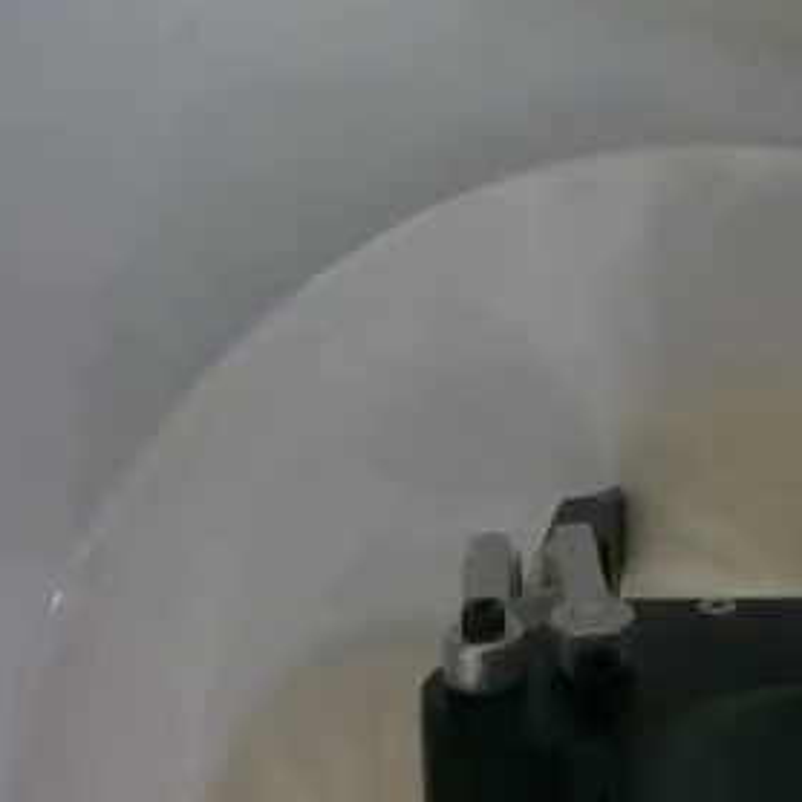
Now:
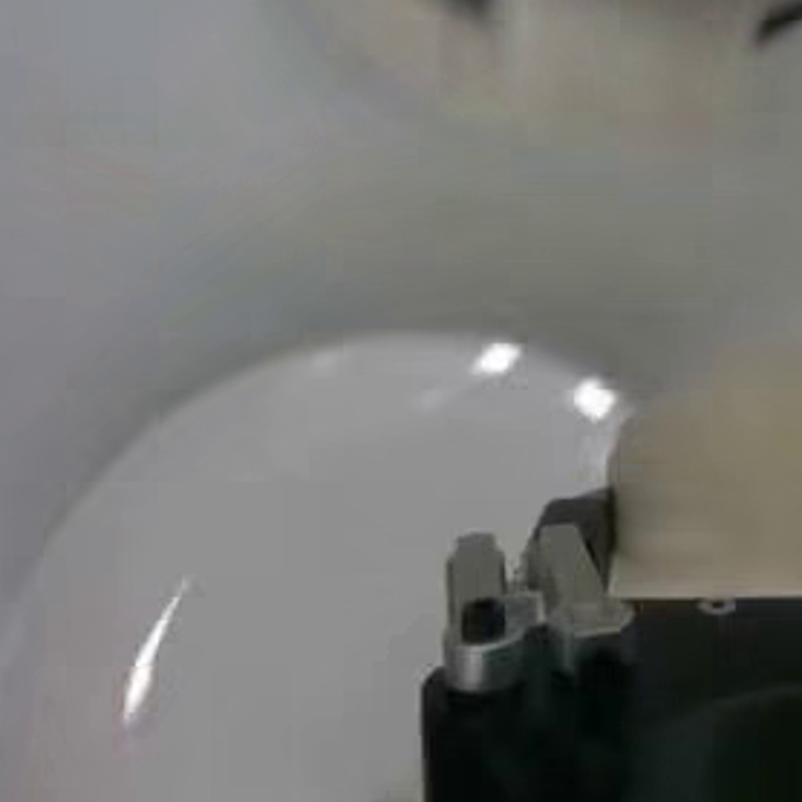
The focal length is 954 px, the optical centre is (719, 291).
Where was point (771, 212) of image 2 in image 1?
out of view
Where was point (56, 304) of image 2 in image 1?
[154, 56]
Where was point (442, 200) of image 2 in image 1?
out of view
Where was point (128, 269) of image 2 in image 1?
[276, 5]
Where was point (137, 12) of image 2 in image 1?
out of view
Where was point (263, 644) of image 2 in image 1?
hidden
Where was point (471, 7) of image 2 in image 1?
out of view
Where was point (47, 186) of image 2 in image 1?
out of view
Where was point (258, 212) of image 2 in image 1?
out of view
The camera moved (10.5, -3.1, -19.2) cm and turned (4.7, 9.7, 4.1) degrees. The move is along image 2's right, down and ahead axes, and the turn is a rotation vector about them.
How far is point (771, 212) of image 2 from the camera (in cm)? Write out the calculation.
In image 1: out of view, so can't triangulate
Depth by eye ≈ 52.5 cm
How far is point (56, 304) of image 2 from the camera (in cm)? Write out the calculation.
In image 1: (154, 56)
Lens distortion: too large to triangulate
Depth by eye ≈ 38.5 cm
